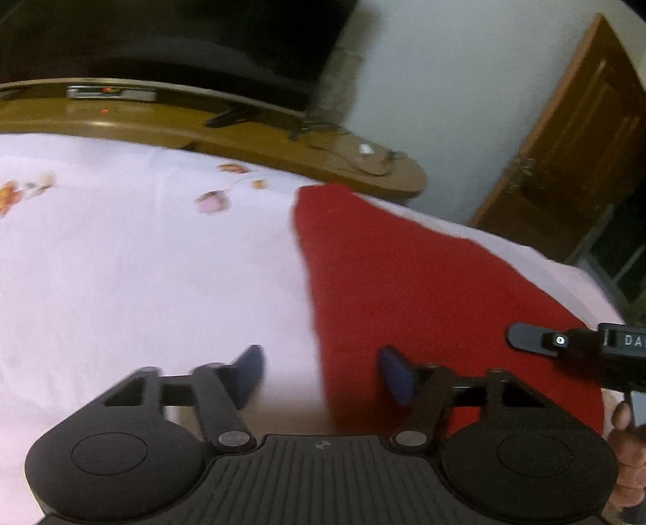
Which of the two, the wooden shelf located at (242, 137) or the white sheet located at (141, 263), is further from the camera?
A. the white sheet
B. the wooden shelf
B
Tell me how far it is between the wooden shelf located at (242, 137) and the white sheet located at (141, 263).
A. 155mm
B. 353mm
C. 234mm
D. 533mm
D
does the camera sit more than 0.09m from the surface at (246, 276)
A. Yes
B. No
A
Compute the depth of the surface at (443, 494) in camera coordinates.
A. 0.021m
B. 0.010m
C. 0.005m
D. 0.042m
D
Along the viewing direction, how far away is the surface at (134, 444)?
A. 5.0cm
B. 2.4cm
A
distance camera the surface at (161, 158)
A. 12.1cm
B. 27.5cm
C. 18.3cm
B
